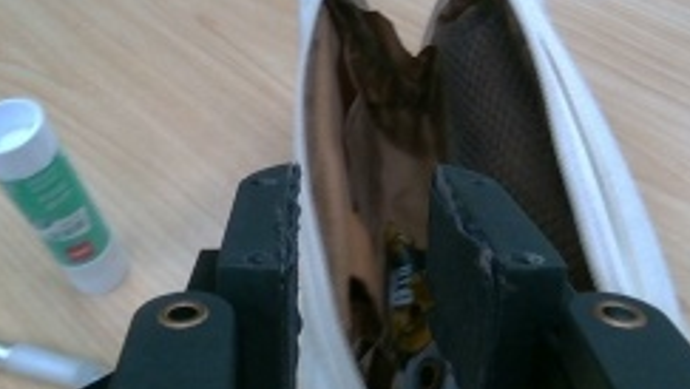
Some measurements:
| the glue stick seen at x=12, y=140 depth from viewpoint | 19.9 cm |
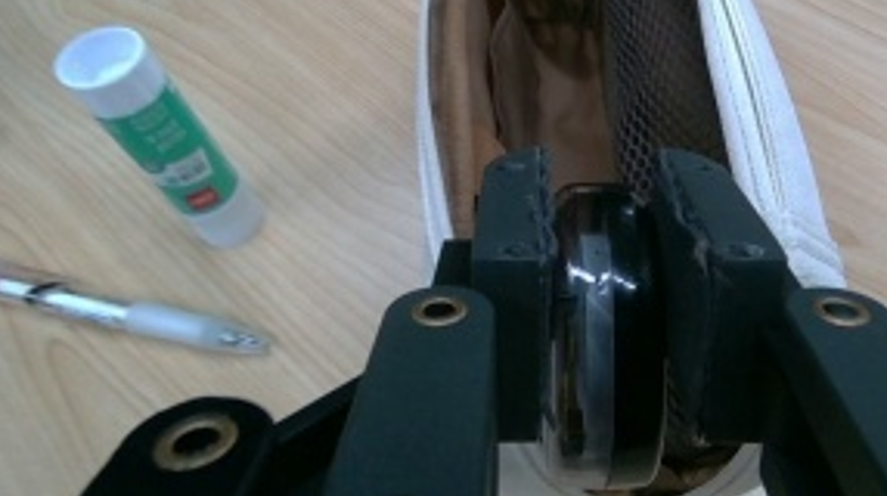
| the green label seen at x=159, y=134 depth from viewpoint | 21.3 cm |
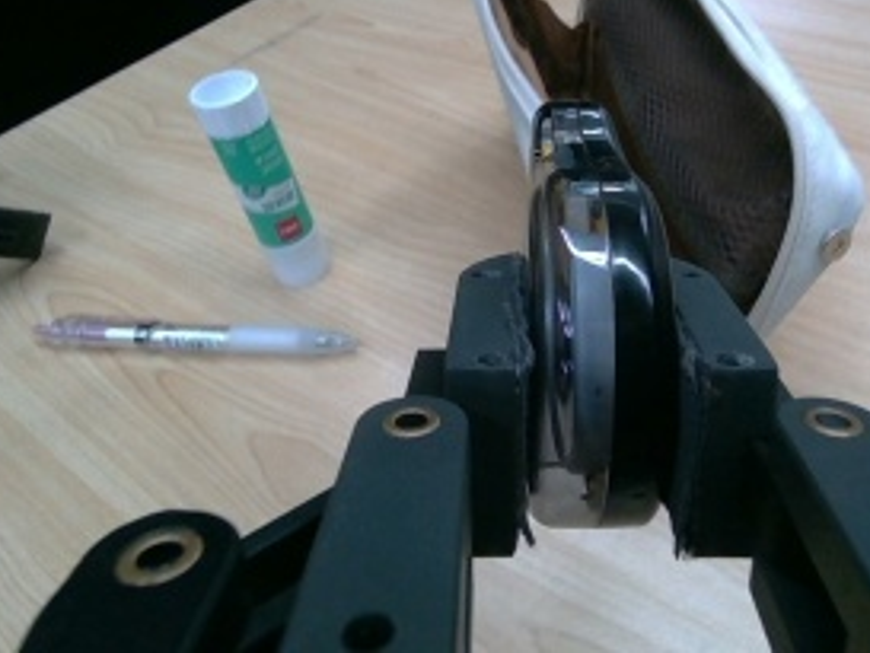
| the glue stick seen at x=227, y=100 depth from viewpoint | 25.0 cm |
